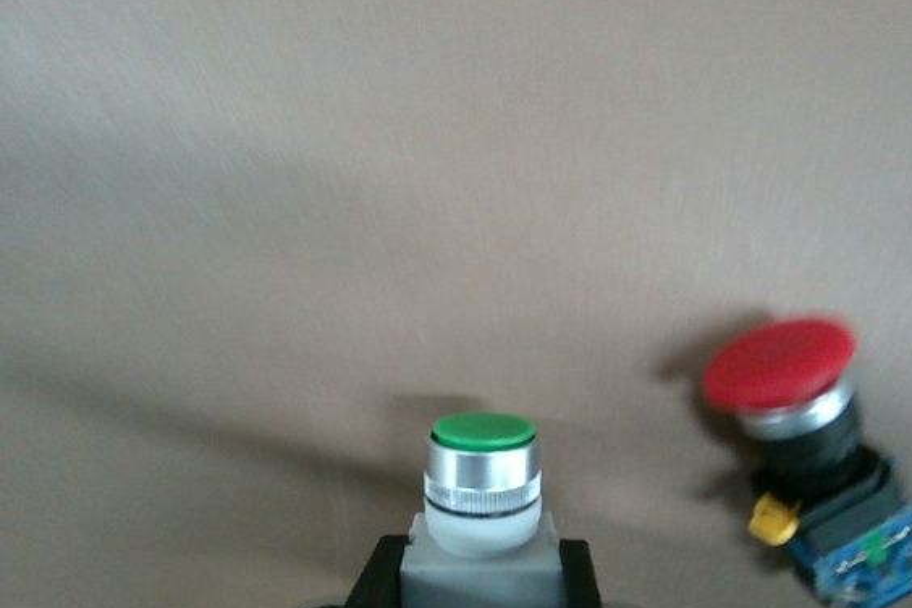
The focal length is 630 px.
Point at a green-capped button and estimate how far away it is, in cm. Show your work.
Position in the image: (476, 432)
Opposite edges: (432, 432), (534, 432)
Size in the image = 534 - 432 = 102 px
Real size ≈ 2.4 cm
Depth = focal length × real size / size in the image = 630 × 2.4 / 102 = 14.8 cm
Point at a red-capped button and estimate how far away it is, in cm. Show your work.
Position in the image: (785, 363)
Opposite edges: (704, 384), (855, 346)
Size in the image = √((855 - 704)² + (384 - 346)²) = 156 px
Real size ≈ 3.6 cm
Depth = focal length × real size / size in the image = 630 × 3.6 / 156 = 14.5 cm
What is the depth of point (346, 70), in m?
0.16
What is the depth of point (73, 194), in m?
0.16
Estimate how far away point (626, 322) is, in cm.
17.4
